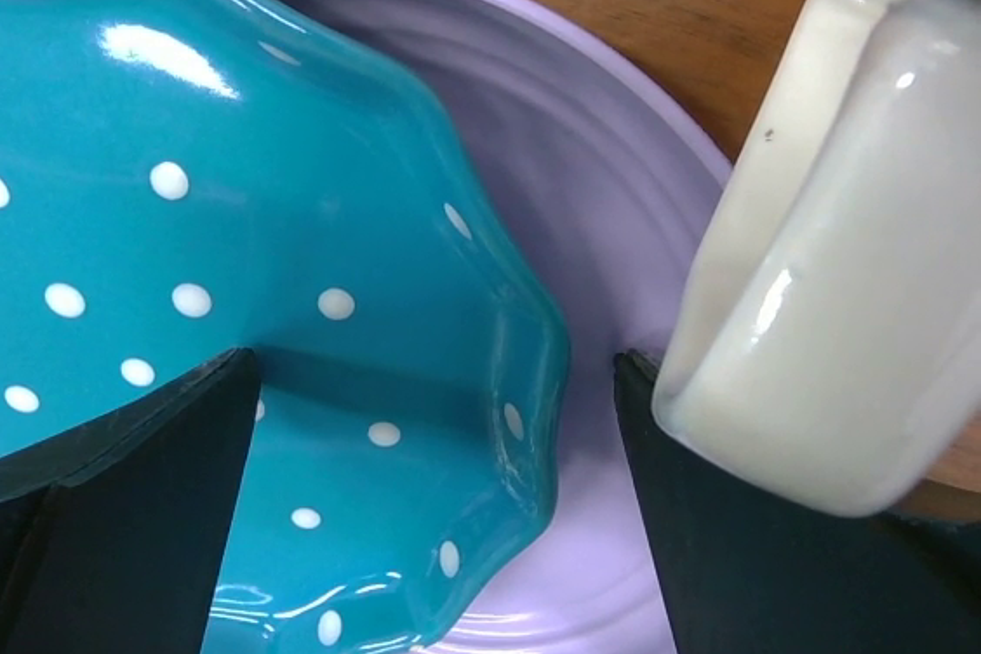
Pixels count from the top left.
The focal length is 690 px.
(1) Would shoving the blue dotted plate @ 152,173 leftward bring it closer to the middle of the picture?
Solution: no
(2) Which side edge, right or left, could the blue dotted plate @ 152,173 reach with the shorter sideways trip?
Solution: left
